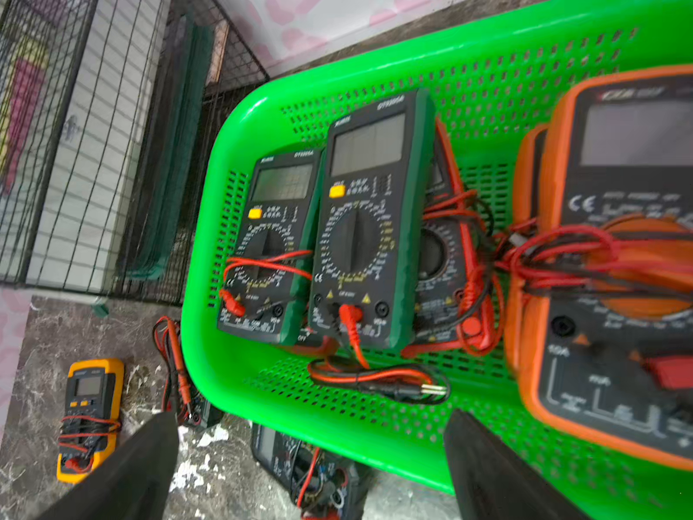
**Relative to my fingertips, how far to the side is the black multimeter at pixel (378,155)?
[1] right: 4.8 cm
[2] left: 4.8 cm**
[1]

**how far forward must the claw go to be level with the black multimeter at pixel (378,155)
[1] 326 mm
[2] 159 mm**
[2]

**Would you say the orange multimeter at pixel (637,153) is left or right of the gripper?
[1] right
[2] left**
[1]

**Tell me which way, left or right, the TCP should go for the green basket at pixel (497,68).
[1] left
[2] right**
[2]

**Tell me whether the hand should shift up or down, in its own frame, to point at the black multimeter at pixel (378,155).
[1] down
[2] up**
[2]

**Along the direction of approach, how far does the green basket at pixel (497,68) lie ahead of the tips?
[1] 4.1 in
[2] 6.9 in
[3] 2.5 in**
[2]

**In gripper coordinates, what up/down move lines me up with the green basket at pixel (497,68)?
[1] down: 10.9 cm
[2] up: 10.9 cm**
[2]

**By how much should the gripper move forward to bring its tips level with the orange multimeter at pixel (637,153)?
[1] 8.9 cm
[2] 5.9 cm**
[1]

